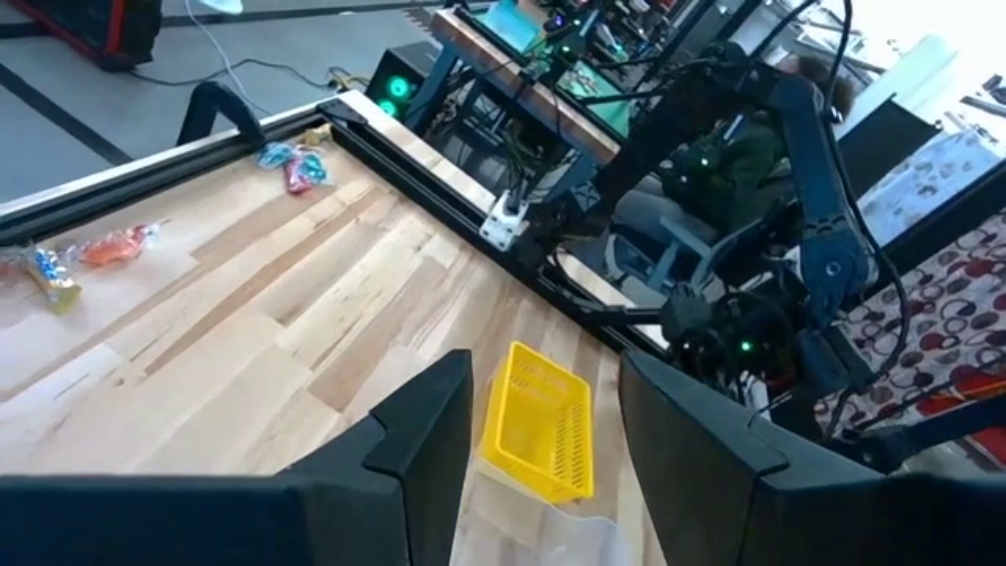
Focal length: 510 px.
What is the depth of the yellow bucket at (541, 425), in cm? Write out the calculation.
Actual size ≈ 15.9 cm
Edge pixels: (536, 351), (536, 496)
Size in the image = 496 − 351 = 145 px
Depth = focal length × actual size ÷ size in the image = 510 × 15.9 ÷ 145 = 55.9 cm
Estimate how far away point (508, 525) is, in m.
0.48
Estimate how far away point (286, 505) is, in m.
0.04
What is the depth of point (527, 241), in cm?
77.2
